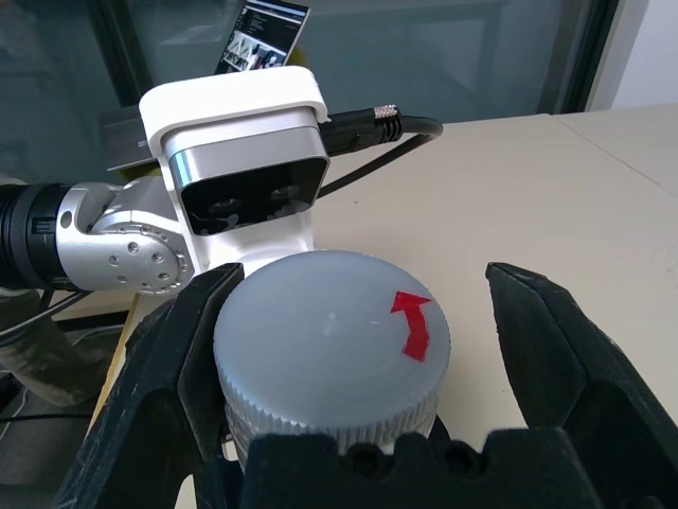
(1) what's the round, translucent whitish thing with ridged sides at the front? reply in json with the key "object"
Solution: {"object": "screw cap"}
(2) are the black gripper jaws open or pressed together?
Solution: the gripper jaws are open, with a wide gap between them.
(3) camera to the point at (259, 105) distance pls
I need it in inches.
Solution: ~4.4 inches
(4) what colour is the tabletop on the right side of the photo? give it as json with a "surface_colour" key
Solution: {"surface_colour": "beige"}
